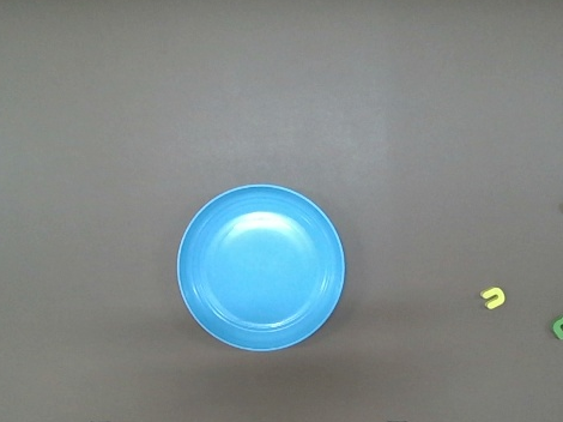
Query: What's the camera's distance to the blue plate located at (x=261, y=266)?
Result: 567 mm
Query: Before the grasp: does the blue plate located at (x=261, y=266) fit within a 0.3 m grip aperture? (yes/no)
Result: yes
